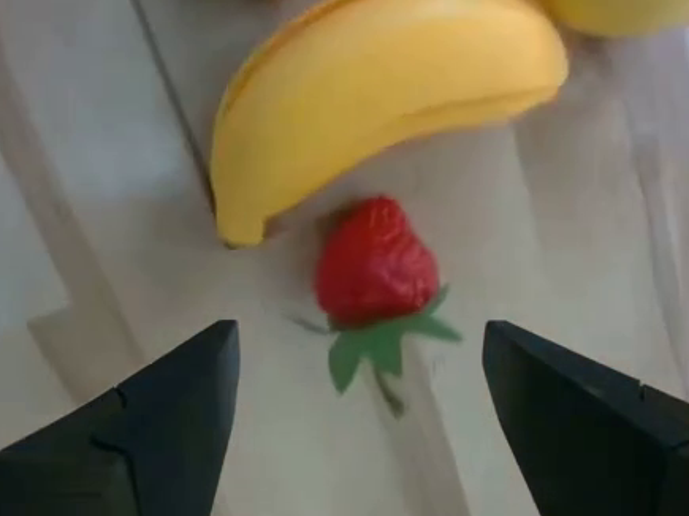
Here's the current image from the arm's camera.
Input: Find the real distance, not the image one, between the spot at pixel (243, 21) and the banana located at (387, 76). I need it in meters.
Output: about 0.044 m
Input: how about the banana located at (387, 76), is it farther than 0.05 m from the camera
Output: yes
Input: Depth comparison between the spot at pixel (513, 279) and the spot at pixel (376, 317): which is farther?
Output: the spot at pixel (513, 279)
